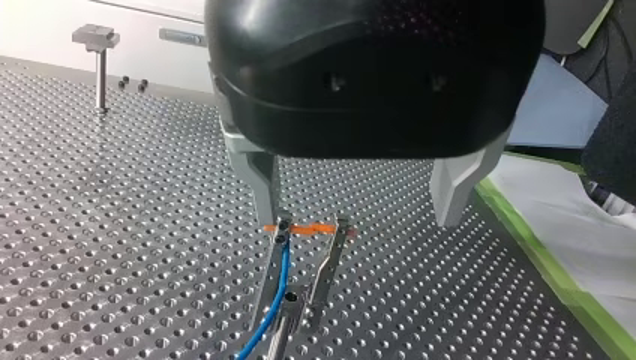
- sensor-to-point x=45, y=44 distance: 42.2in
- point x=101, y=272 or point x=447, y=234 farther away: point x=447, y=234
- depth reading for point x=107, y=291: 13.7in
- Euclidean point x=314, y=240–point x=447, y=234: 7.0in
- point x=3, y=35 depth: 42.5in
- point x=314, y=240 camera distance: 18.7in
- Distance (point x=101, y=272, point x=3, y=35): 40.2in
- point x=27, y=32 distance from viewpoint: 42.1in
